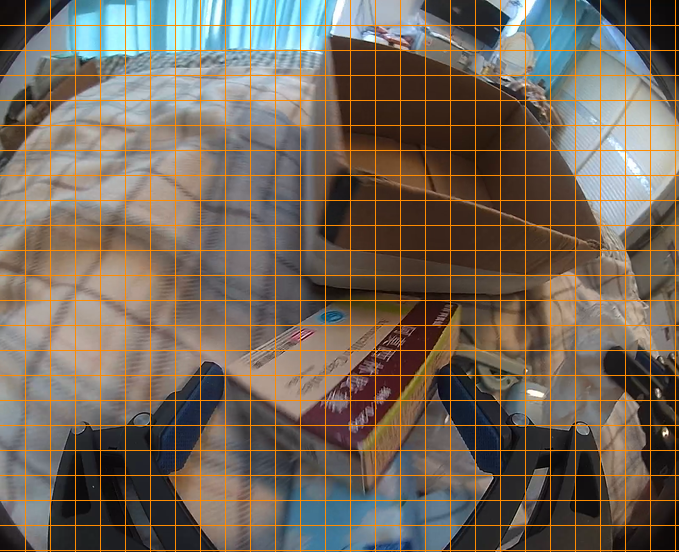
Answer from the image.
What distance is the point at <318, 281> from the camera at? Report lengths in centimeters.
15.1 cm
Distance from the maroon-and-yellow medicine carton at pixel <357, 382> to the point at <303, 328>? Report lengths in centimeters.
4.8 cm
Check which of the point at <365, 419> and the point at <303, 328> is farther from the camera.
The point at <303, 328>
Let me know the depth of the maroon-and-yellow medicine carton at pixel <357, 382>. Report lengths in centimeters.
8.5 cm
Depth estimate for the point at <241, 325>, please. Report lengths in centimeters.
13.1 cm
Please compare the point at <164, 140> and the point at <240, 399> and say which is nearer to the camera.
The point at <240, 399>
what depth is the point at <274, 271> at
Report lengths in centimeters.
14.6 cm
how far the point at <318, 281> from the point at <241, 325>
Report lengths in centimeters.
5.0 cm
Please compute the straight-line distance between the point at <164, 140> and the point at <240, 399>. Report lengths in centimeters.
19.8 cm
